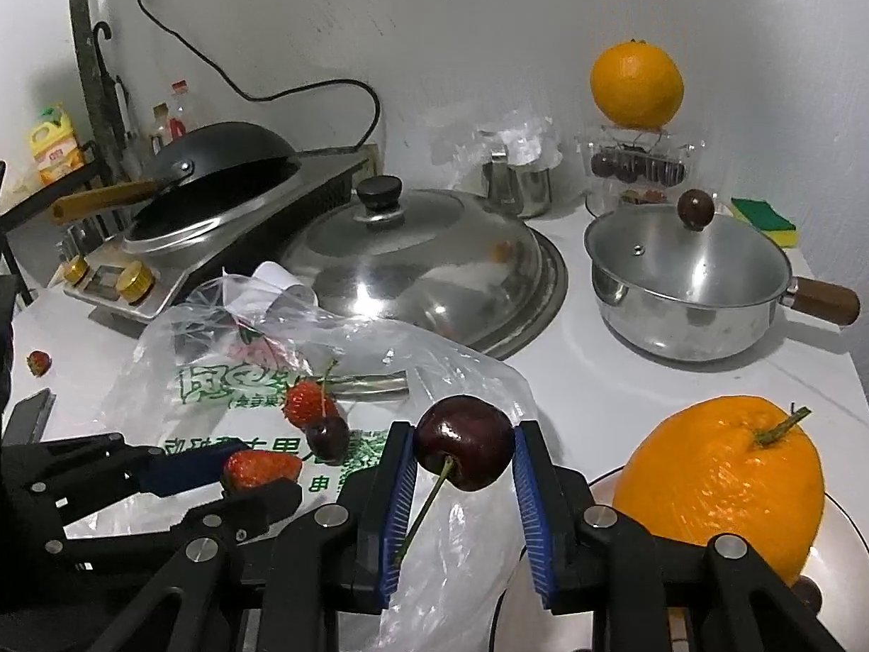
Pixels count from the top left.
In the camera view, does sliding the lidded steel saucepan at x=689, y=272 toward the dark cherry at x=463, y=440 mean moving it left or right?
left
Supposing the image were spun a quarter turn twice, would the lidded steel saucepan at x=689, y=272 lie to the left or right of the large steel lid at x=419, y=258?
left
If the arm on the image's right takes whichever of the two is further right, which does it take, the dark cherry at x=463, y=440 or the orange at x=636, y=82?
the orange
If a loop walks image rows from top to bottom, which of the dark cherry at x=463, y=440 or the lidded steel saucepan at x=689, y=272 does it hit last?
the dark cherry
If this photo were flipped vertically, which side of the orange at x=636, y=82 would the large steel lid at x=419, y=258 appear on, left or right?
left
